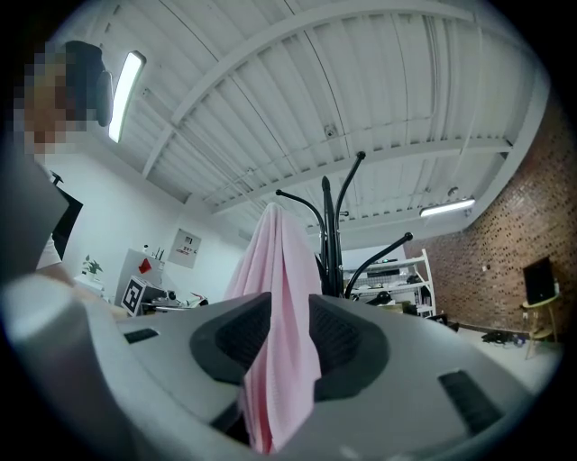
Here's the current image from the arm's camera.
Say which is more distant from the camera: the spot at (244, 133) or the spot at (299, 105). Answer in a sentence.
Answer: Between the spot at (244, 133) and the spot at (299, 105), the greater distance from the camera belongs to the spot at (244, 133).
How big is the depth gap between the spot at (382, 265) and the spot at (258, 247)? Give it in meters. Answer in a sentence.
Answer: The depth of the spot at (382, 265) minus the depth of the spot at (258, 247) comes out to 1.9 m.
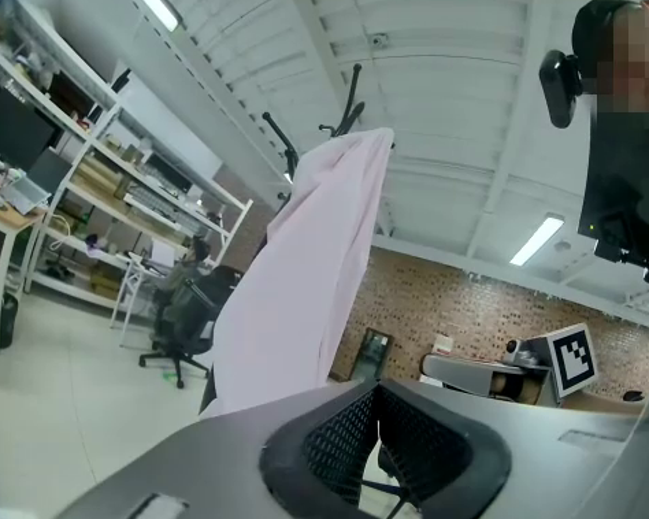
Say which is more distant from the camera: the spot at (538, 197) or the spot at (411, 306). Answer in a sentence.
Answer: Between the spot at (538, 197) and the spot at (411, 306), the greater distance from the camera belongs to the spot at (411, 306).
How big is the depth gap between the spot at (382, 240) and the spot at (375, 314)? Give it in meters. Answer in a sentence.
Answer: The depth of the spot at (382, 240) minus the depth of the spot at (375, 314) comes out to 0.6 m.
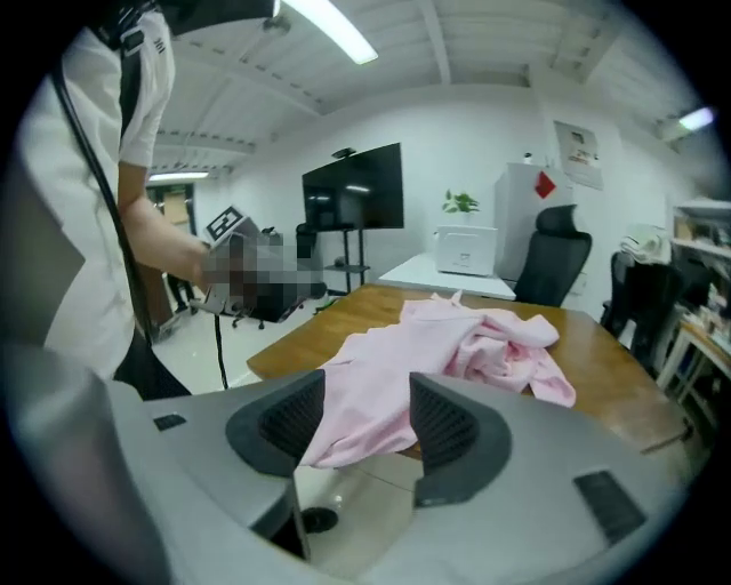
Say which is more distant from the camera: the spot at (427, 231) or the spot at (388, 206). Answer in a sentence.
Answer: Between the spot at (427, 231) and the spot at (388, 206), the greater distance from the camera belongs to the spot at (427, 231).
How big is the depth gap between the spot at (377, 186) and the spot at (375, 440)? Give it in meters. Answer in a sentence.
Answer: The depth of the spot at (377, 186) minus the depth of the spot at (375, 440) comes out to 1.2 m.
